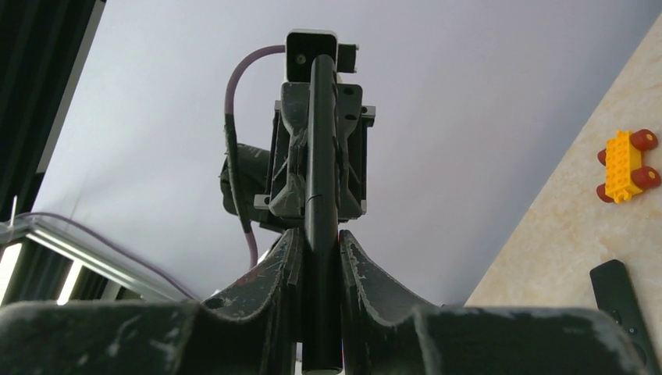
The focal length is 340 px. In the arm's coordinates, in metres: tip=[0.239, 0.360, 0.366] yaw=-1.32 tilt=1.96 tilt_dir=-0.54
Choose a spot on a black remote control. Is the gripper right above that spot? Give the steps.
Black remote control: pixel (610, 279)
Where the gripper would land: below the image
Offset right in the image ≈ 0.094 m
Offset up in the image ≈ 0.238 m
Image right, in the arm's axes = (cos(yaw), sin(yaw)) = (cos(-1.32), sin(-1.32)) = (0.248, -0.969)
Image up, in the arm's axes = (-sin(yaw), cos(yaw)) = (0.969, 0.248)
Move = offset right × image right + offset up × image up = 0.094 × (0.248, -0.969) + 0.238 × (0.969, 0.248) = (0.254, -0.032) m
Target = tip + move = (0.239, 0.360) + (0.254, -0.032) = (0.493, 0.328) m
Distance to move = √(0.254² + (-0.032)²) = 0.256 m
Lined up (within 0.02 m)? 0.256 ≥ 0.02, so no
